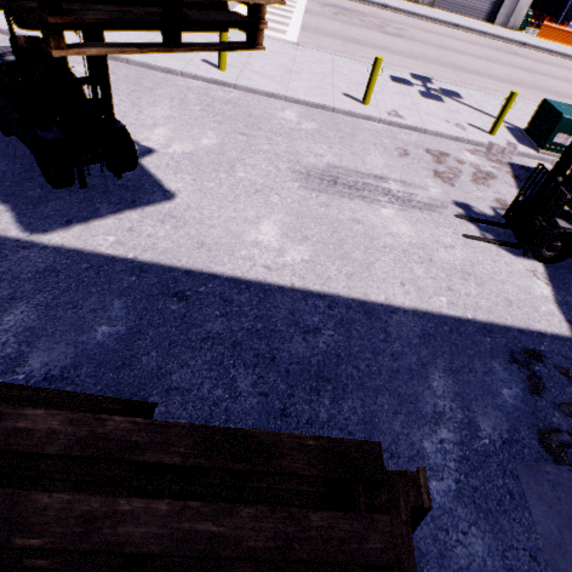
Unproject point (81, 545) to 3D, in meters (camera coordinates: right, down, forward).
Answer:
(-0.70, 0.90, 1.42)

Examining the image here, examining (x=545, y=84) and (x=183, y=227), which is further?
(x=545, y=84)

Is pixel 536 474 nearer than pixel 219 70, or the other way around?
pixel 536 474

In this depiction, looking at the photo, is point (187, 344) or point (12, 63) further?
point (12, 63)

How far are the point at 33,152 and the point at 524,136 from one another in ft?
39.8

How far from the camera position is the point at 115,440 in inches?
66.0

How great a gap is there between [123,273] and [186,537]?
12.9ft

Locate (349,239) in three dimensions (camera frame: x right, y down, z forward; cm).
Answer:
(103, -76, 617)

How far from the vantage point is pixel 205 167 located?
6.90 m

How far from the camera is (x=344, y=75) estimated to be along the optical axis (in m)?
11.8

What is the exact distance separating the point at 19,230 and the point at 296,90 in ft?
25.0

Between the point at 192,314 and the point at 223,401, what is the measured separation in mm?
1165

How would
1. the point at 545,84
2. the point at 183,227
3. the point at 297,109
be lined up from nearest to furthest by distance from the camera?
the point at 183,227, the point at 297,109, the point at 545,84

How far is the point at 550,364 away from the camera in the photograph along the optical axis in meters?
5.02

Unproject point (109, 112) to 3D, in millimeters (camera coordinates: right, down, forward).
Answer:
(-2344, -2330, 5265)

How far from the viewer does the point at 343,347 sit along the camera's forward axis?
4648 millimetres

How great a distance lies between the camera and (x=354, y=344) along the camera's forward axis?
185 inches

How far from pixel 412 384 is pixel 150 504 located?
11.6 feet

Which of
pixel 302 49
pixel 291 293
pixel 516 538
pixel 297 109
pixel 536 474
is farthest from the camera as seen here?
pixel 302 49

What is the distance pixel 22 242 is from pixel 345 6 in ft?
81.1

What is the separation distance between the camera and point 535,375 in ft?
15.9

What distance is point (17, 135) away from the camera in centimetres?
591

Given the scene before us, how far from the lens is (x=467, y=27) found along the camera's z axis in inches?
982
